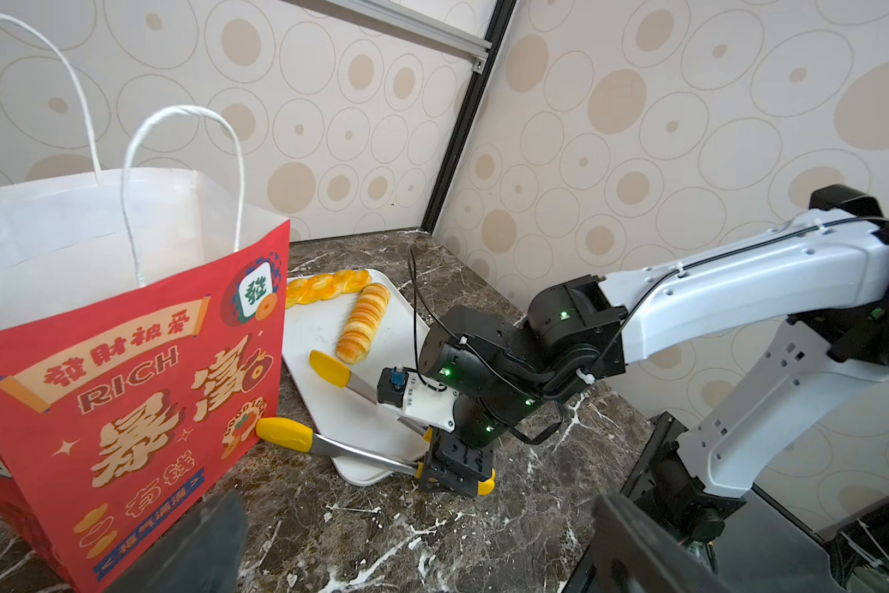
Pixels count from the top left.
Left or right: which way must the jaws travel to line up with the white tray at 350,420? Tell me briefly. Confirmed: left.
What's the approach-axis offset to the paper bag at 81,342 from the fingertips in mm? A rough figure will do. Tell me briefly. Approximately 101 millimetres.
Checking: how far is the white tray at 350,420 from my camera right now in mm? A rough figure will do. Tell me briefly. Its depth is about 501 millimetres.
